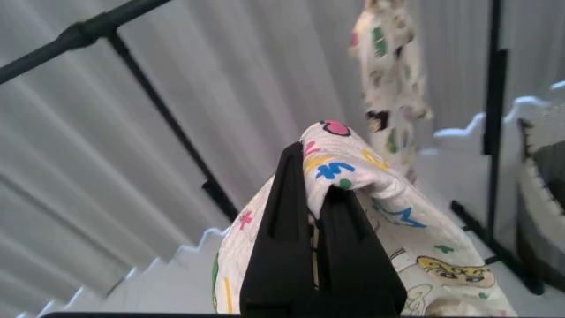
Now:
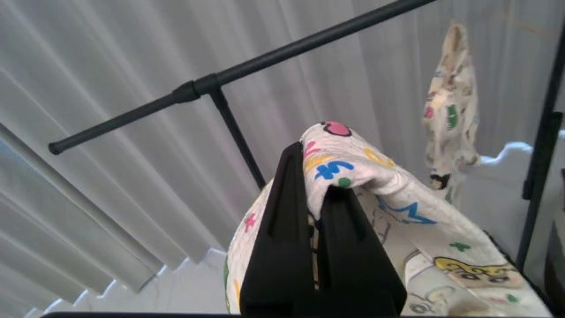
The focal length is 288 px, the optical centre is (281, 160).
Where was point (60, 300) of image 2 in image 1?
[23, 315]
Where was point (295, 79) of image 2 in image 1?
[247, 56]
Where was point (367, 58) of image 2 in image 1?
[320, 29]
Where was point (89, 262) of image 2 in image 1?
[50, 270]
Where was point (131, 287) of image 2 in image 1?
[98, 293]
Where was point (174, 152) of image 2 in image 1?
[128, 142]
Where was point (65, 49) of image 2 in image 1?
out of view
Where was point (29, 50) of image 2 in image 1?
out of view
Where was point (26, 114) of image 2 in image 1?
out of view
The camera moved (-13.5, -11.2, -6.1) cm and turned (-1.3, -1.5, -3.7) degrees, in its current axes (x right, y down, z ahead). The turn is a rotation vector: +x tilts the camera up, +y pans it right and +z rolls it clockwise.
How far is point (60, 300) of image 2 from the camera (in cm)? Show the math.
Match in image 1: (23, 315)
Lens distortion: small
Without the rotation = (23, 315) rotated by (1.3, 1.5, 3.7) degrees = (30, 287)
Parallax in x = 30 - 60 = -30 px
Pixels from centre = 30 - 281 = -251 px
Depth = (focal length * move right - pixels from centre * move ahead) / parallax = (288 * (-13.5) - (-251) * (-6.1)) / (-30) = (-3888 - 1531.1) / (-30) = -5419.1 / (-30) = 180.6 cm
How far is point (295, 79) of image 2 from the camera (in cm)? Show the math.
Match in image 1: (247, 56)
Lens distortion: small
Without the rotation = (247, 56) rotated by (1.3, 1.5, 3.7) degrees = (261, 47)
Parallax in x = 261 - 295 = -34 px
Pixels from centre = 261 - 281 = -20 px
Depth = (focal length * move right - pixels from centre * move ahead) / parallax = (288 * (-13.5) - (-20) * (-6.1)) / (-34) = (-3888 - 122) / (-34) = -4010 / (-34) = 117.9 cm
